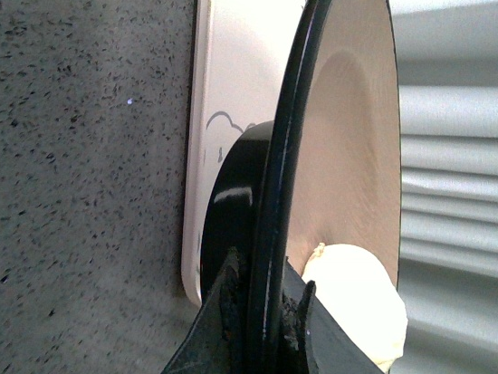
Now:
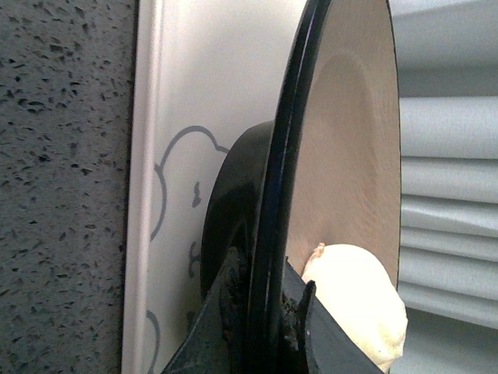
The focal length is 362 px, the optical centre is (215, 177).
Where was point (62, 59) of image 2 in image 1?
[159, 77]
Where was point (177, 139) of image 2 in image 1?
[210, 122]
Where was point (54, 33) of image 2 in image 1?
[157, 63]
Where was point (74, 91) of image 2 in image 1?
[164, 94]
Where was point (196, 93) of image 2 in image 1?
[222, 91]
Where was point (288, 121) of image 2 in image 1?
on the gripper
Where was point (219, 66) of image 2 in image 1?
[234, 72]
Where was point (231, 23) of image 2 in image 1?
[241, 43]
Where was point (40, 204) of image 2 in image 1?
[150, 154]
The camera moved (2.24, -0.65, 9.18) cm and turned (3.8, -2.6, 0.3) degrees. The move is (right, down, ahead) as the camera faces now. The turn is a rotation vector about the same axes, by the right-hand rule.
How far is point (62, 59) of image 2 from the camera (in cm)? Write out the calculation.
Same point in image 1: (159, 77)
Lens distortion: small
With the camera's turn undone = (159, 77) rotated by (-3.8, 2.6, -0.3) degrees = (176, 103)
Parallax in x = 176 - 62 = 114 px
Pixels from centre = 176 - 215 = -39 px
Depth = (focal length × move right - pixels from centre × move ahead) / parallax = (362 × 2.24 - (-39) × 9.18) / 114 = (810.88 - (-358.02)) / 114 = 1168.9 / 114 = 10.3 cm
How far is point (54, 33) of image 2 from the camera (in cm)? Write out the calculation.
Same point in image 1: (157, 63)
Lens distortion: small
With the camera's turn undone = (157, 63) rotated by (-3.8, 2.6, -0.3) degrees = (174, 90)
Parallax in x = 174 - 54 = 120 px
Pixels from centre = 174 - 215 = -41 px
Depth = (focal length × move right - pixels from centre × move ahead) / parallax = (362 × 2.24 - (-41) × 9.18) / 120 = (810.88 - (-376.38)) / 120 = 1187.26 / 120 = 9.9 cm
